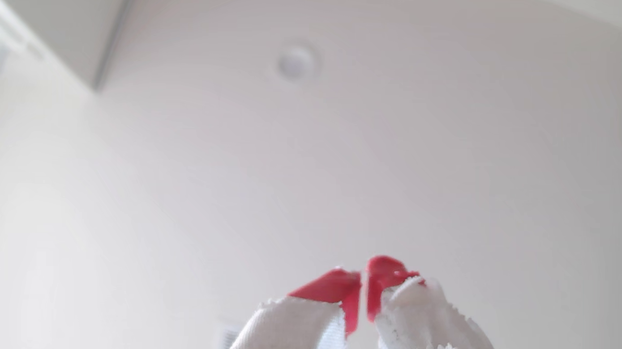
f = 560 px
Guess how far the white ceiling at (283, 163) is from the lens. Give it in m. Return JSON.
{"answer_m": 0.663}
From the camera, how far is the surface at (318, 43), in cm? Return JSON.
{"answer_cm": 68.5}
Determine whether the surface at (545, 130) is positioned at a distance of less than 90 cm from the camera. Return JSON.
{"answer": true}
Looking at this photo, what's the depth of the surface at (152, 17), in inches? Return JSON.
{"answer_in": 27.0}
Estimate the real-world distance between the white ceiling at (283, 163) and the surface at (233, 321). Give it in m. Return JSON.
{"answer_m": 0.201}
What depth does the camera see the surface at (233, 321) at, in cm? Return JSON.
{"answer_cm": 63.5}
